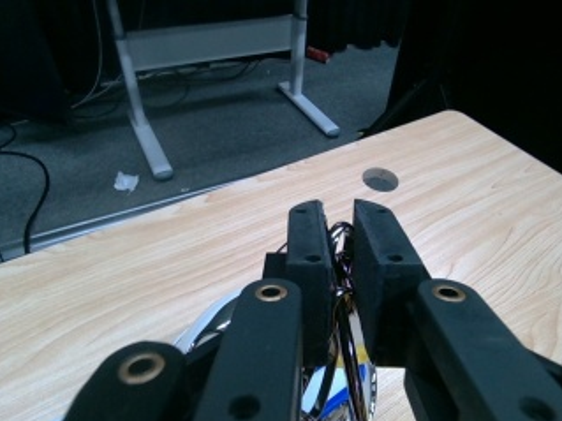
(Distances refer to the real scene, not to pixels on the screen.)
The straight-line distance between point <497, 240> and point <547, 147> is 81.7 cm.
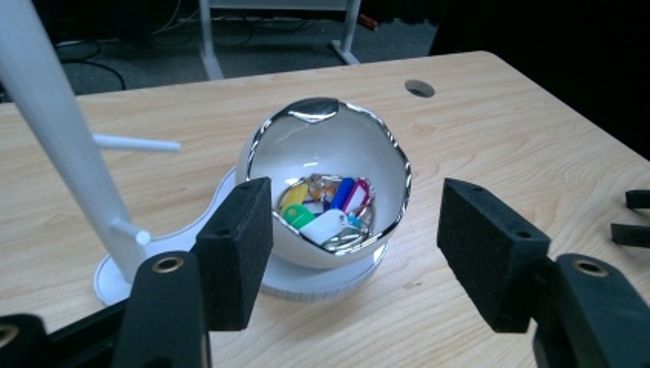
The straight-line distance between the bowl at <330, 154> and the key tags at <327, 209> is 5.4 cm.
